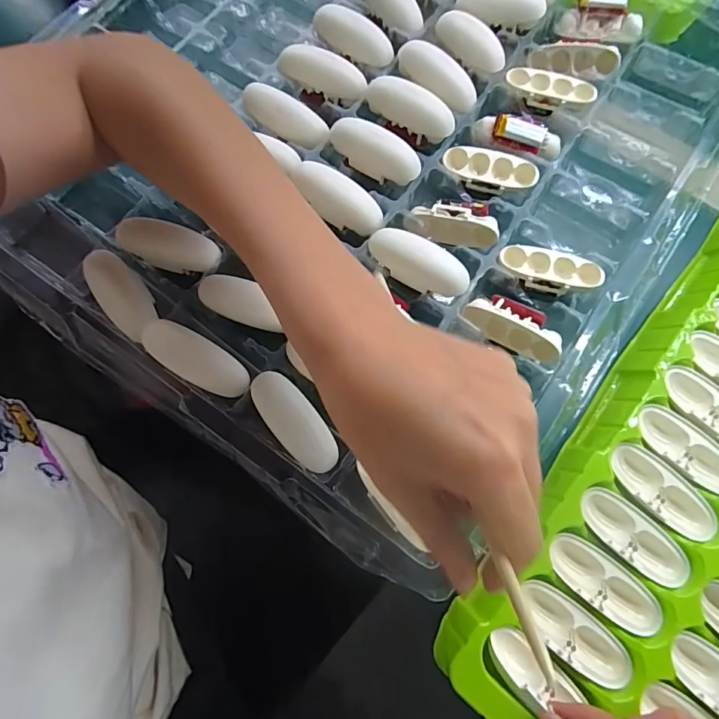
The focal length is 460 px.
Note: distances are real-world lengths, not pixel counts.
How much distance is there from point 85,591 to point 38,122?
9.37 inches

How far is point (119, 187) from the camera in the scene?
0.335 metres

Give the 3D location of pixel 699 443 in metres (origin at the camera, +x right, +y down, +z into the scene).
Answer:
(0.202, 0.050, 0.272)

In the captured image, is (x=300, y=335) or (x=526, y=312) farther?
(x=526, y=312)

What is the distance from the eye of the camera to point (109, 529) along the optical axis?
0.275 m

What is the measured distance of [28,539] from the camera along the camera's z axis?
22.5 centimetres

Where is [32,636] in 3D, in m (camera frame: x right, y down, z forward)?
(-0.151, 0.128, 0.212)

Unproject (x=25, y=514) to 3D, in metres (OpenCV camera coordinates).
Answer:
(-0.165, 0.076, 0.225)

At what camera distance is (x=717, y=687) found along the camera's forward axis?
0.240 meters

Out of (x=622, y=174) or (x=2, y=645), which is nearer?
(x=2, y=645)

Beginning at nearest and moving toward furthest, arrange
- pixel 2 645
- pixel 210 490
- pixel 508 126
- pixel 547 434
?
pixel 2 645 → pixel 547 434 → pixel 508 126 → pixel 210 490

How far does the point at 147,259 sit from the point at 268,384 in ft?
0.404

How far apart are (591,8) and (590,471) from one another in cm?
35.6

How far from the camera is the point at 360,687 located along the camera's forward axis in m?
1.134

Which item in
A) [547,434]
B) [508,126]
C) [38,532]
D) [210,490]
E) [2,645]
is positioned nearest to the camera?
[2,645]

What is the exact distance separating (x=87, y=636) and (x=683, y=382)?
1.203 ft

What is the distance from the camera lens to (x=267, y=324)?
28.6 cm

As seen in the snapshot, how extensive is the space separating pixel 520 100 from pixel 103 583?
42.3cm

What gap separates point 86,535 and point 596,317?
323 millimetres

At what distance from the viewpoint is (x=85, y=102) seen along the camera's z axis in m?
0.224

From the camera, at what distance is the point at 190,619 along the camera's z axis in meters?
0.509

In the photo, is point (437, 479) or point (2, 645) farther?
point (2, 645)

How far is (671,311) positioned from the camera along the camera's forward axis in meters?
0.304
